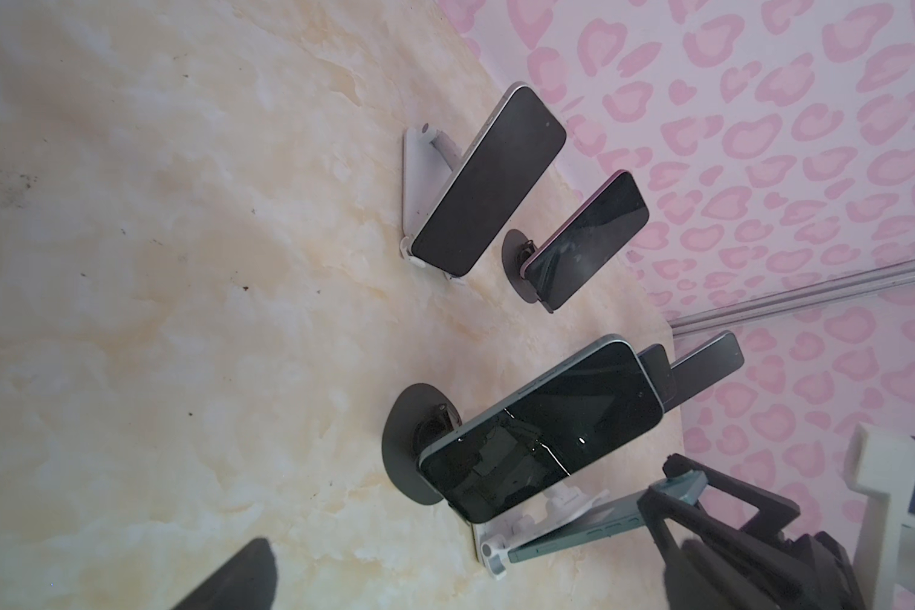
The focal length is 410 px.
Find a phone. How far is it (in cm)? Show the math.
Pixel: (592, 402)
Edges: (442, 493), (645, 371)
Size in pixels = sqrt((645 - 442)^2 + (493 - 371)^2) = 237 px
Physical size ≈ 14.5 cm
Depth = focal length * physical size / size in pixels = 410 * 14.5 / 237 = 25.1 cm
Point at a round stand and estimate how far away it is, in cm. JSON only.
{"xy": [423, 415], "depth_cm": 32.3}
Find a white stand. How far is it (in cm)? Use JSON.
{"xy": [507, 538], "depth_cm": 34.5}
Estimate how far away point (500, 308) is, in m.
0.44
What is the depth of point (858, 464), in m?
0.20
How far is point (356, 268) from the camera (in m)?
0.31
